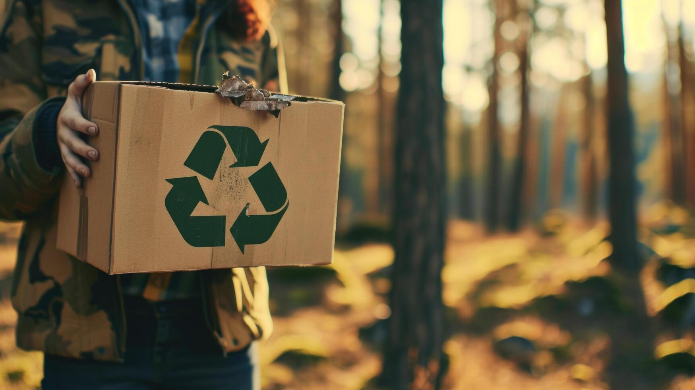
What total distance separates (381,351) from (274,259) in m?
4.77

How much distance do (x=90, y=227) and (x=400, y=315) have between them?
11.9 ft

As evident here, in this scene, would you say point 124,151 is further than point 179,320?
No

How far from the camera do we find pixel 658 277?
7.29 meters

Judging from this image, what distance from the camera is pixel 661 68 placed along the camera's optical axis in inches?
784

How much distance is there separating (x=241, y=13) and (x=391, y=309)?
3568 millimetres

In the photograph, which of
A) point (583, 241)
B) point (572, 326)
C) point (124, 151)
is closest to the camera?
point (124, 151)

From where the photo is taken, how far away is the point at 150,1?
4.88 ft

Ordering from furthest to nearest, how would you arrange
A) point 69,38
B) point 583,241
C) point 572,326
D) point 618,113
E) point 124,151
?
point 583,241
point 618,113
point 572,326
point 69,38
point 124,151

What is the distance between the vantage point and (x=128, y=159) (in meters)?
1.12

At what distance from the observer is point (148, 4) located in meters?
1.48

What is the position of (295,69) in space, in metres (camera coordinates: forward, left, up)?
(18.69, 1.89, 4.56)

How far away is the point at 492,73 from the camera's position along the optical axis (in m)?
17.4

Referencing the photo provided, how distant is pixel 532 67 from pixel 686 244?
910 cm

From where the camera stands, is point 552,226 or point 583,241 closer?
point 583,241

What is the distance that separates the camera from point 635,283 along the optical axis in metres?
7.19

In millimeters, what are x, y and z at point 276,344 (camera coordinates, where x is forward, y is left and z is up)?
(5633, 773, -1634)

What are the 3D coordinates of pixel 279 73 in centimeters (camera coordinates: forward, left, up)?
(177, 23, 42)

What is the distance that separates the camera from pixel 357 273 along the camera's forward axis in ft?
32.3

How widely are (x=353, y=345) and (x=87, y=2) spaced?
524 centimetres

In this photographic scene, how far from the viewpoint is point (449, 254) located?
575 inches

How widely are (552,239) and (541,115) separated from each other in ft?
82.0

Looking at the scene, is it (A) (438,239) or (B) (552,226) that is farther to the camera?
(B) (552,226)
